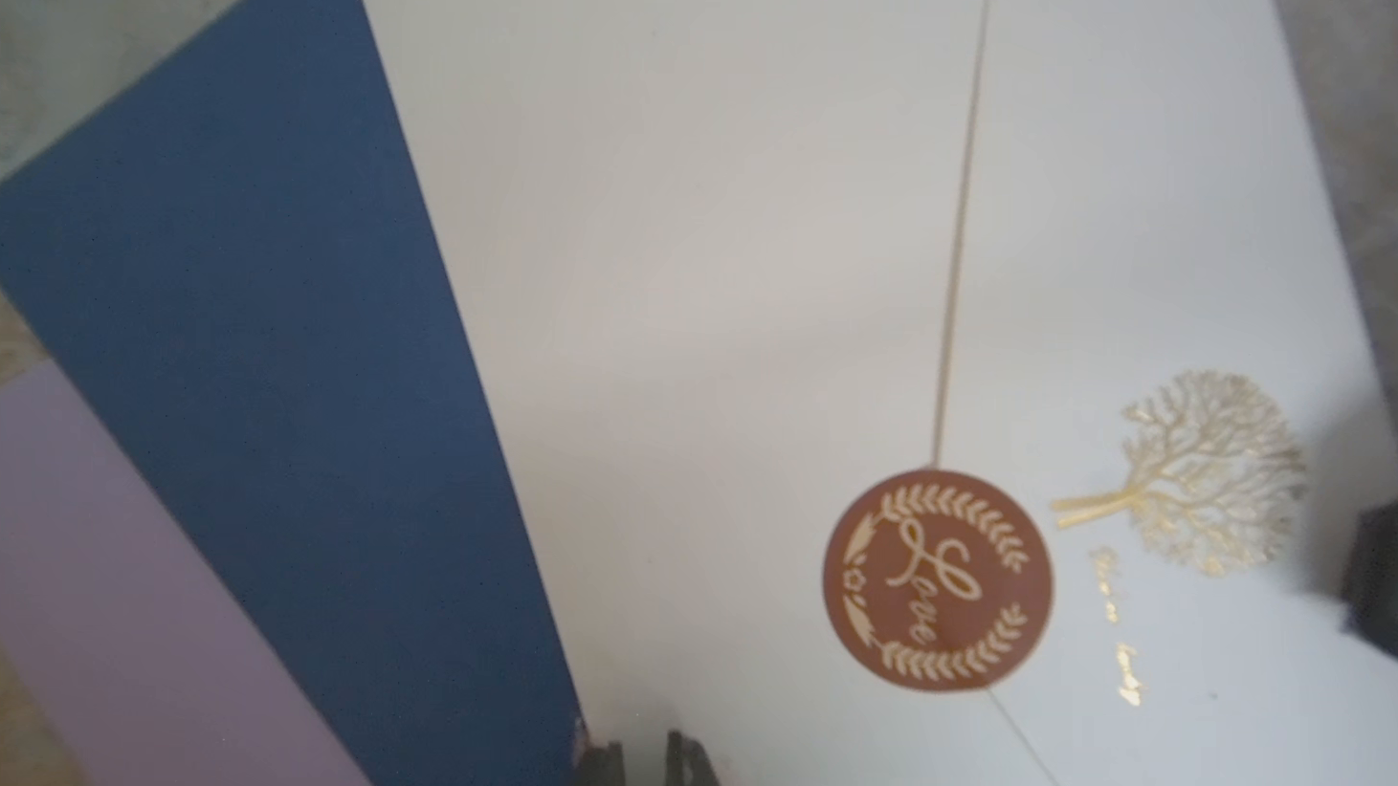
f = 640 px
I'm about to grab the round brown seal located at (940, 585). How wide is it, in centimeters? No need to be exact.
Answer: I'd put it at 3 cm.
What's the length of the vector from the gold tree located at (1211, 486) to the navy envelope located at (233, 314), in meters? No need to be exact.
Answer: It's about 0.14 m.
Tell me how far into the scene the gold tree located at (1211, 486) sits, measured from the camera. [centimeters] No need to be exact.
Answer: Depth: 9 cm.
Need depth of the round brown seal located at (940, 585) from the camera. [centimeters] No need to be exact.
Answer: Its depth is about 9 cm.
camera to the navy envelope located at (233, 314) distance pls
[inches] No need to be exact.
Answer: 3 in or so.
